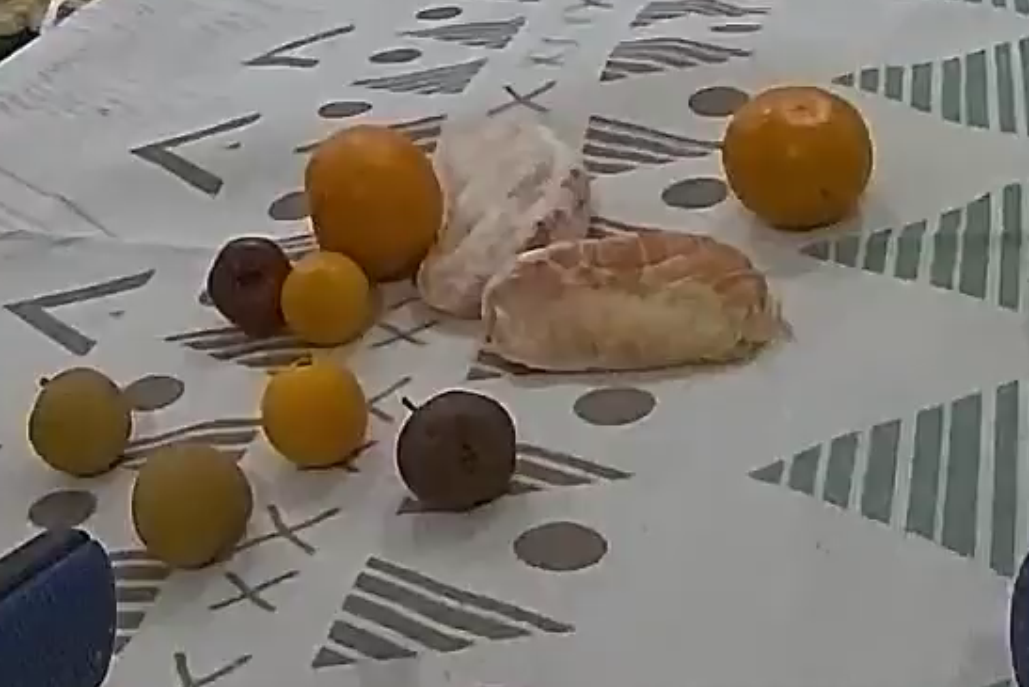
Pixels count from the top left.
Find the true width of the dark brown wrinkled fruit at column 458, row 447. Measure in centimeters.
Approximately 2.6 cm
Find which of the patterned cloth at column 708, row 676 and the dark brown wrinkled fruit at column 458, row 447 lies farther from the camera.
The dark brown wrinkled fruit
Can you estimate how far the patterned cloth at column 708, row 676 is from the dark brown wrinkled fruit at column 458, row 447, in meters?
Approximately 0.077 m
